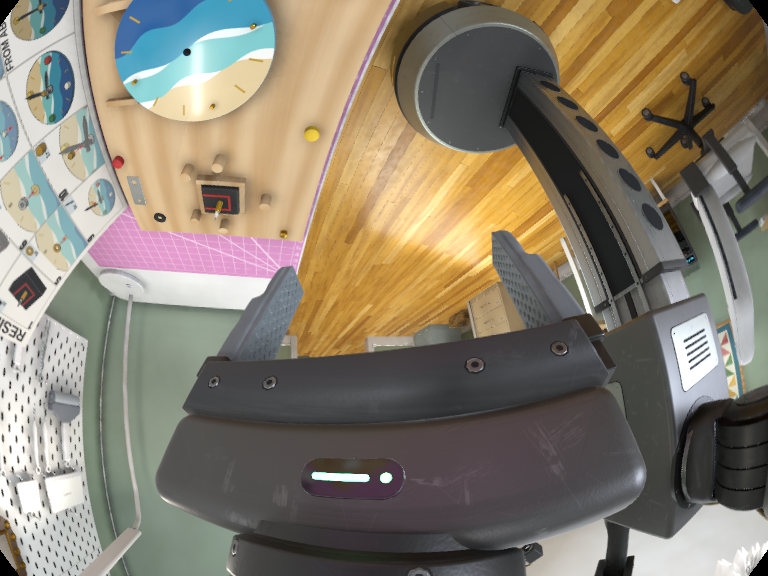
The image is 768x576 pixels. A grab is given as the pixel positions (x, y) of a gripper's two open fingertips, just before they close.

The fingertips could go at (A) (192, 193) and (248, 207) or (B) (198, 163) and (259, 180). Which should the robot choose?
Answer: A

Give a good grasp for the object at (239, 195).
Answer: [[194, 194], [246, 204]]

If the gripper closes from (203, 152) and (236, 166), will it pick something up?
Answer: Yes

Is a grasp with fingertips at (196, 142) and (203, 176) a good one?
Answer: No

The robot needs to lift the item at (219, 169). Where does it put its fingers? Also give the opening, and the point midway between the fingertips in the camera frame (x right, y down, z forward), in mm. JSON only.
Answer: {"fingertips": [[207, 155], [232, 164]], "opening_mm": 37, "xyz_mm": [-208, -163, 289]}

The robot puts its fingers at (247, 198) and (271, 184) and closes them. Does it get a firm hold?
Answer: No

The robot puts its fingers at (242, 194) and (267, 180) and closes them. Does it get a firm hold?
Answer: No

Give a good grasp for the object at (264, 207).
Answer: [[254, 197], [278, 200]]

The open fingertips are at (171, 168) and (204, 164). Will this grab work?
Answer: Yes

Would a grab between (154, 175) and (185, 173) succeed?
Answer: No

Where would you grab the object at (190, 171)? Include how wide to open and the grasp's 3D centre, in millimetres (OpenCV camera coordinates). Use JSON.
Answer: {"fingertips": [[177, 164], [199, 174]], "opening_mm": 36, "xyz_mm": [-260, -158, 286]}

